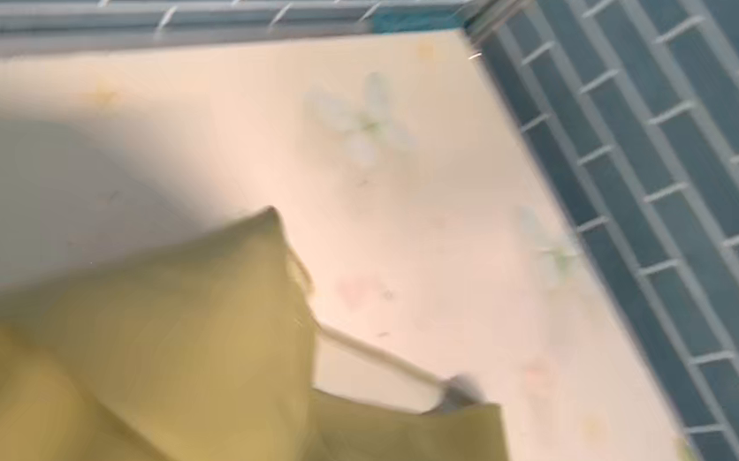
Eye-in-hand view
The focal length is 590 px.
From where the picture was taken, the surface at (x=575, y=146) is about 73.0 cm away.
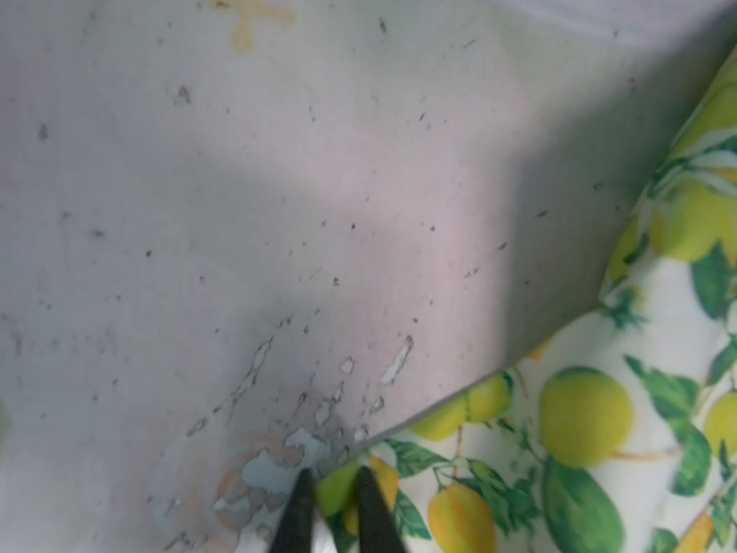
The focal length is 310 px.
From where the picture was taken, the surface at (x=9, y=313) is about 7.1 cm away.
